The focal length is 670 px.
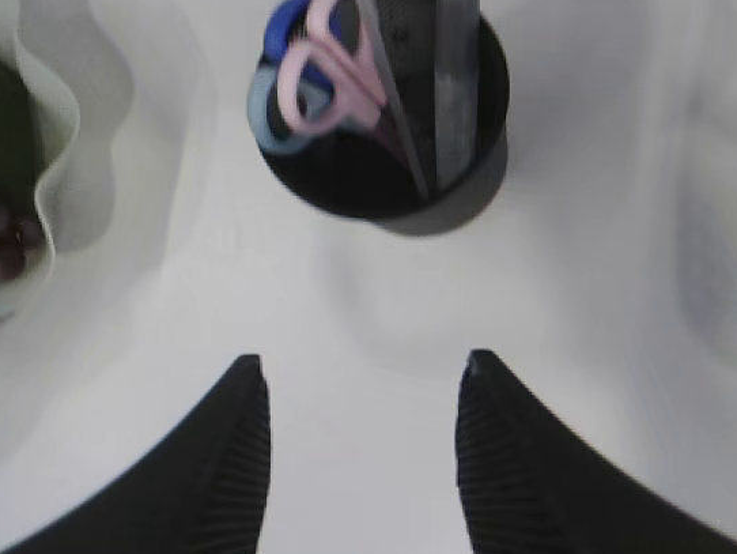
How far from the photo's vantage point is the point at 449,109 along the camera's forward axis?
0.697ft

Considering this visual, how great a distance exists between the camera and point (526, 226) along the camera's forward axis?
294 mm

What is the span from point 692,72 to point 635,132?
0.111 feet

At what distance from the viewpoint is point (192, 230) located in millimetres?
330

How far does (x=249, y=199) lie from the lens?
0.324 metres

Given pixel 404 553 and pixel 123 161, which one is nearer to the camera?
pixel 404 553

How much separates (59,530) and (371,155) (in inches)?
7.68

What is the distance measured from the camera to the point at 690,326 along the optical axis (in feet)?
0.912

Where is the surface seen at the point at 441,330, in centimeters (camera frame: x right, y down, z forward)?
(3.3, 2.4, 30.1)

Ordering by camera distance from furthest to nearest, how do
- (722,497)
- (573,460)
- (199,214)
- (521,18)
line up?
1. (199,214)
2. (521,18)
3. (722,497)
4. (573,460)

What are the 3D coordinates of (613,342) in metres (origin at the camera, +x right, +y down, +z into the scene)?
(0.103, 0.027, 0.284)

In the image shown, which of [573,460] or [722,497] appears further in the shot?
[722,497]

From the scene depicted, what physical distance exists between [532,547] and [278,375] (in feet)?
0.807

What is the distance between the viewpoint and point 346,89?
0.210 m

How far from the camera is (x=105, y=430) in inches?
13.29

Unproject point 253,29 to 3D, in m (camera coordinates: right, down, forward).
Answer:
(-0.058, -0.124, 0.328)

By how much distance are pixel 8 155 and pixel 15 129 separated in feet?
0.053

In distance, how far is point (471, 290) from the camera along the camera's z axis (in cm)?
29.8

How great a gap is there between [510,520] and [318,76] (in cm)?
14.9

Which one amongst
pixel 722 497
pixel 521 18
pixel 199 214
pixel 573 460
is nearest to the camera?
pixel 573 460

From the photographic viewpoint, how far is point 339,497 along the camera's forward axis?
31.0cm

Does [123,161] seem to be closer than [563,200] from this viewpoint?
No

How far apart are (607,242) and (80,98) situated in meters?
0.272
